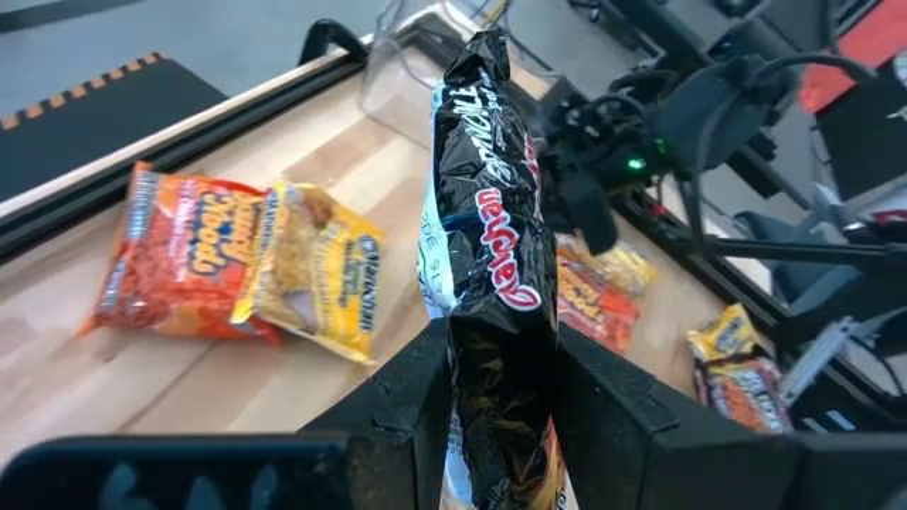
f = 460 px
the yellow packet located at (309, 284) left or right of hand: Left
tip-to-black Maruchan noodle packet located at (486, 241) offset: 4 mm to the left / 24 mm up / 0 mm forward
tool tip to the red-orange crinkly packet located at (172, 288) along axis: 189 mm
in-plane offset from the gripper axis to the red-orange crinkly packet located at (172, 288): 206 mm to the left / 69 mm down
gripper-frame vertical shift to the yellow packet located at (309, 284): 81 mm down
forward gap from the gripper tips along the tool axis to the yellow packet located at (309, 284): 223 mm
